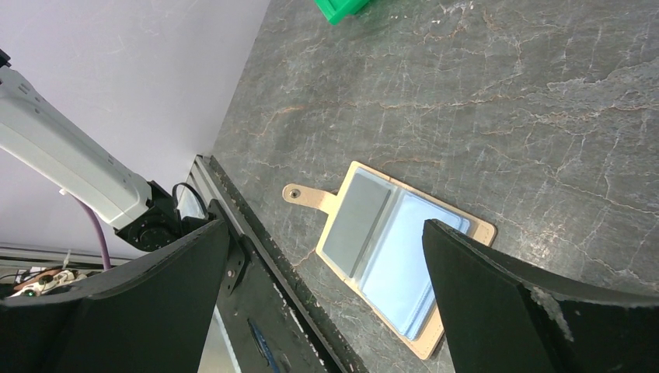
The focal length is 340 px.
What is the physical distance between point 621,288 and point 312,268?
9.95 inches

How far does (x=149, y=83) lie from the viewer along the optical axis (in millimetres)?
665

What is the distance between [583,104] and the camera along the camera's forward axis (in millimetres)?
196

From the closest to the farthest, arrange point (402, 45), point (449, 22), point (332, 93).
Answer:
point (449, 22) → point (402, 45) → point (332, 93)

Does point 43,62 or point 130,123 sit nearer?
point 43,62

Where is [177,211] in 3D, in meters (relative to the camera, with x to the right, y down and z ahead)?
(-0.226, 0.036, 0.503)

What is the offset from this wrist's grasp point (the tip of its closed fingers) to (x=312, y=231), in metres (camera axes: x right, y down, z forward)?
(-0.015, 0.030, 0.220)

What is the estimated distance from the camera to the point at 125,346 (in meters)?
0.075

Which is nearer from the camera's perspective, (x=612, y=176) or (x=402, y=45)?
(x=612, y=176)

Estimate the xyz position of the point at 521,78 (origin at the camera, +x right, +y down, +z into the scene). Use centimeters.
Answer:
(13.3, -7.5, 22.8)

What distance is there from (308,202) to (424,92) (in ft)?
0.503

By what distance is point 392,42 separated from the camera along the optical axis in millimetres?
341

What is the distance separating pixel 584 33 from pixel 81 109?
0.754 m

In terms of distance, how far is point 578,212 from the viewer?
0.609 ft

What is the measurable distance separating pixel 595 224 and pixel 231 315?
0.419 m

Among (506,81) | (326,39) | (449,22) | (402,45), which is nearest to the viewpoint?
(506,81)

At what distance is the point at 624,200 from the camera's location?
17.2 cm

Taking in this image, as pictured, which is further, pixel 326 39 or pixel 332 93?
pixel 326 39

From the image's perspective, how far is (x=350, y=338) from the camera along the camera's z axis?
0.292m

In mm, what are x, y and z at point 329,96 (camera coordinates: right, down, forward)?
(1, -110, 406)

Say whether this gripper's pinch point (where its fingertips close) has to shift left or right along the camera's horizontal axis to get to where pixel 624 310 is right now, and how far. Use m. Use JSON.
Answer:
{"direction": "right", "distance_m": 0.045}

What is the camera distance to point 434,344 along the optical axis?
22.6 cm

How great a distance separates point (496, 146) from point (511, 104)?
0.030 m

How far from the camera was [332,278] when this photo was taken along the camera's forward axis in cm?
32.7

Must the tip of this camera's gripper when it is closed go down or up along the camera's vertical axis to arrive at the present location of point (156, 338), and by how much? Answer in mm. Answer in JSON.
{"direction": "down", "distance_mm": 23}

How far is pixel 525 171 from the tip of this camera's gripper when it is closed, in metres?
0.144

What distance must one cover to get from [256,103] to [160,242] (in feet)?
0.901
